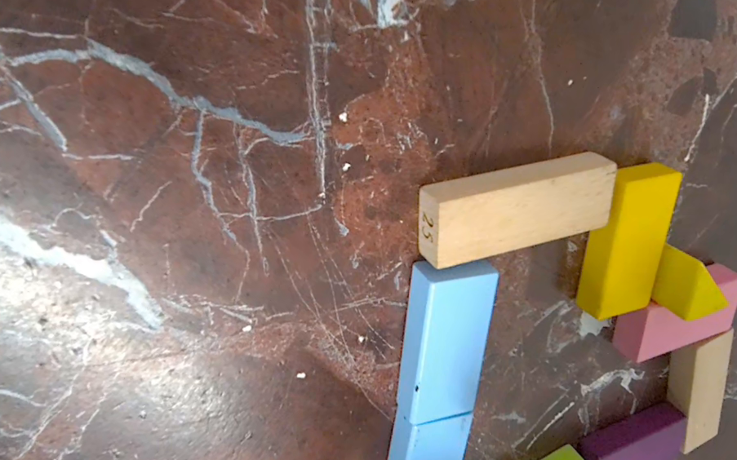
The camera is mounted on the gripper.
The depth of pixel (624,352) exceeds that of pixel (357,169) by 91 mm.
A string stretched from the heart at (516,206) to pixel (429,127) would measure 42 mm.
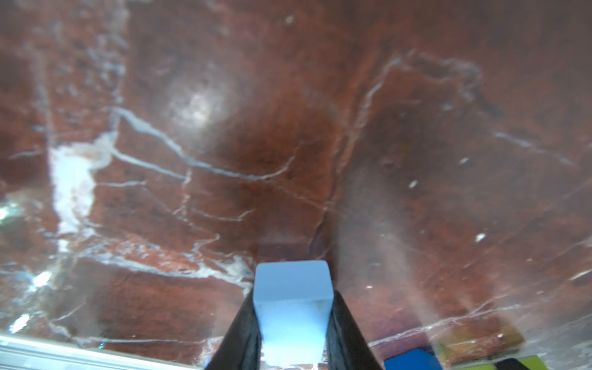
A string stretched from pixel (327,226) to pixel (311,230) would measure 6 mm.
